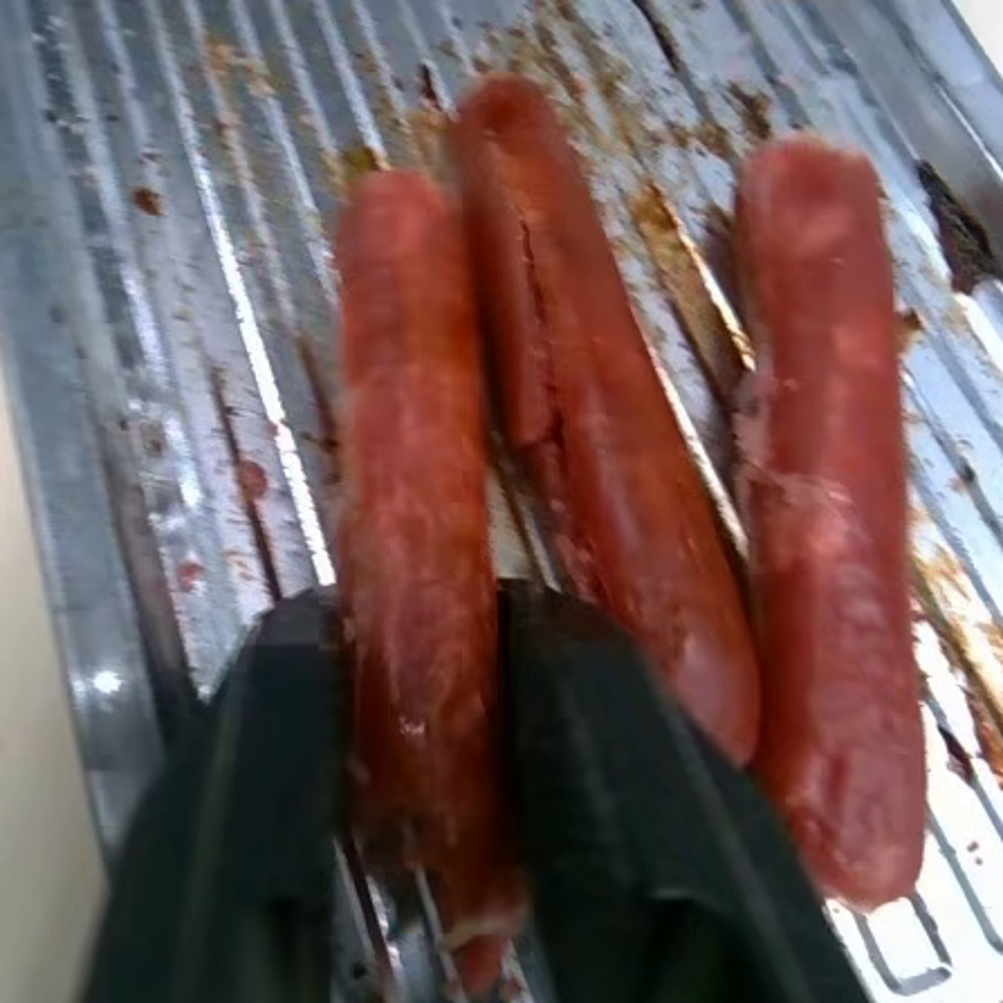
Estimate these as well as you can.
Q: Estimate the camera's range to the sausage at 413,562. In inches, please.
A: The depth is 3.5 inches.
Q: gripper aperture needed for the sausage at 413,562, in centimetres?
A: Best guess: 1.6 centimetres.
